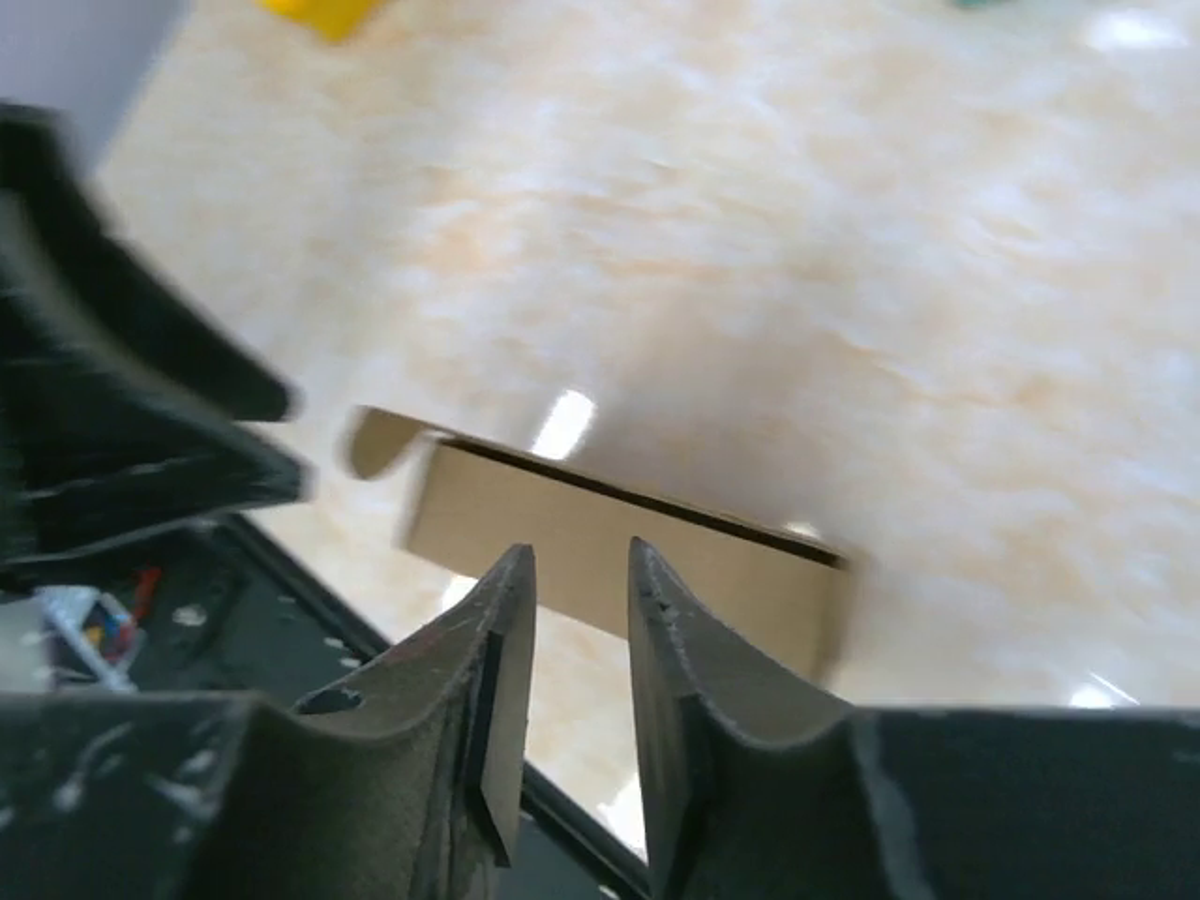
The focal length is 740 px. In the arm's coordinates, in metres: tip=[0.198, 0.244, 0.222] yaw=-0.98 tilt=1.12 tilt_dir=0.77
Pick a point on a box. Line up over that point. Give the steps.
Box: at (484, 497)
Spot straight below the gripper: (744, 589)
Offset right in the picture ≈ -0.085 m
Offset up in the picture ≈ 0.033 m
Picture right, in the arm's axes = (cos(yaw), sin(yaw)) = (cos(-0.98), sin(-0.98)) = (0.557, -0.830)
Picture up, in the arm's axes = (-sin(yaw), cos(yaw)) = (0.830, 0.557)
Move = offset right · picture right + offset up · picture up = -0.085 · (0.557, -0.830) + 0.033 · (0.830, 0.557) = (-0.020, 0.089) m
Target = tip + move = (0.198, 0.244) + (-0.020, 0.089) = (0.178, 0.333) m
Length of the move = √((-0.020)² + 0.089²) = 0.091 m
Lined up already (within 0.02 m)? 0.091 ≥ 0.02, so no
